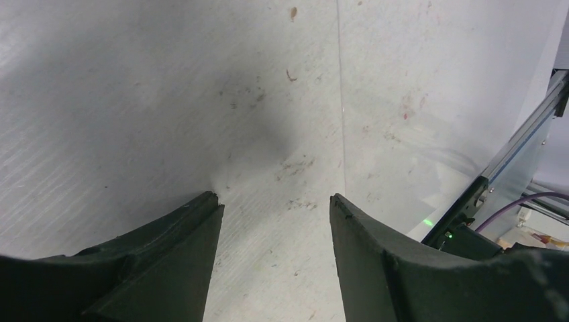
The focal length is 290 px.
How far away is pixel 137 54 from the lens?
0.10m

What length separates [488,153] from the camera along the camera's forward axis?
37.2cm

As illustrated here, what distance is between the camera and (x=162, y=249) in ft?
0.27

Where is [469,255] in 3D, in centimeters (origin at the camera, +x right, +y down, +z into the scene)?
(23.3, 11.4, 35.9)

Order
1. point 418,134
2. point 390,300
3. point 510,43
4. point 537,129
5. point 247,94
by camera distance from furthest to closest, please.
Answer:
point 537,129
point 510,43
point 418,134
point 247,94
point 390,300

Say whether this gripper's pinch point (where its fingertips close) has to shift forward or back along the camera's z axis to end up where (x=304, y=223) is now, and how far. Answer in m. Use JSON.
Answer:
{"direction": "forward", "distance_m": 0.059}

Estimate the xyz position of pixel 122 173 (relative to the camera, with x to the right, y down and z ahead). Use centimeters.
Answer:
(-6.7, 0.4, 12.0)

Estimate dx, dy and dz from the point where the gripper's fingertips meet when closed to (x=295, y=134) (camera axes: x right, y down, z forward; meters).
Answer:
(0.012, -0.034, 0.017)

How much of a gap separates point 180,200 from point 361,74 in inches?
4.97

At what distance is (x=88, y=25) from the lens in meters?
0.09

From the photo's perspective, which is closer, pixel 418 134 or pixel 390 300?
pixel 390 300

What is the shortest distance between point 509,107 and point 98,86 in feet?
1.37

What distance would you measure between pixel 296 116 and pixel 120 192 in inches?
3.69

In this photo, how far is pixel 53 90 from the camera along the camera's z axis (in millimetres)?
95

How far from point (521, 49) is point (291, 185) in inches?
11.48

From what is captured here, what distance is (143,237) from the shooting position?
85mm

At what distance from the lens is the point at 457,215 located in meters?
0.39

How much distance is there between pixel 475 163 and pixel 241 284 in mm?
326

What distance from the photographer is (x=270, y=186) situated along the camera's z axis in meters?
0.17

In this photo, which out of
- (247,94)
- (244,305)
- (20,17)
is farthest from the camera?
(244,305)

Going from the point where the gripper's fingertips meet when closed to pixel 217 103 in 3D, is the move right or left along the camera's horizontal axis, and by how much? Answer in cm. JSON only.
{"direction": "left", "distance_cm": 2.4}

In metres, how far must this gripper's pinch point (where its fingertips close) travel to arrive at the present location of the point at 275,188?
0.03

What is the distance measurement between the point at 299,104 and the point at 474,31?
6.83 inches

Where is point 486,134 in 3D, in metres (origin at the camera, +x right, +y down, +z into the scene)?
(0.239, -0.035, 0.338)

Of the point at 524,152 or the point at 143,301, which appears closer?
the point at 143,301

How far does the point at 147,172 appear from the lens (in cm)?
12.6

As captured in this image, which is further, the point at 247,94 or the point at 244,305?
the point at 244,305
